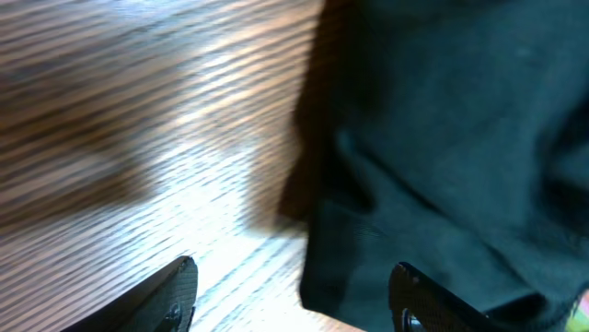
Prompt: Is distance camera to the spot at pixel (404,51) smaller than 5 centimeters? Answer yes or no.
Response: No.

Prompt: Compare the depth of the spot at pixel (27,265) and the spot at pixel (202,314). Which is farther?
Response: The spot at pixel (202,314) is deeper.

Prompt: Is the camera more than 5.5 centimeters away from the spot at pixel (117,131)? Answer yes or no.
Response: Yes.

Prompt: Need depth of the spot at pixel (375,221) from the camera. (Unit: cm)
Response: Depth: 13.9 centimeters.

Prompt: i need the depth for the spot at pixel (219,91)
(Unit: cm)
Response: That's 11.2 centimeters.

